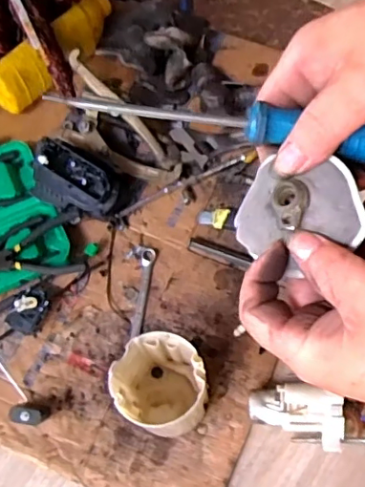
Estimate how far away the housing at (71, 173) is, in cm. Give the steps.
Endpoints: (33, 161), (117, 203)
Real size ≈ 12.5 cm
Size in the image = √((117 - 33)² + (203 - 161)²) = 94 px
Focal length ≈ 540 px
Depth = focal length × real size / size in the image = 540 × 12.5 / 94 = 71.8 cm
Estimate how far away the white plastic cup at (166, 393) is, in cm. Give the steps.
Endpoints: (157, 331), (158, 436)
Real size ≈ 12.1 cm
Size in the image = √((158 - 157)² + (436 - 331)²) = 105 px
Depth = focal length × real size / size in the image = 540 × 12.1 / 105 = 62.2 cm
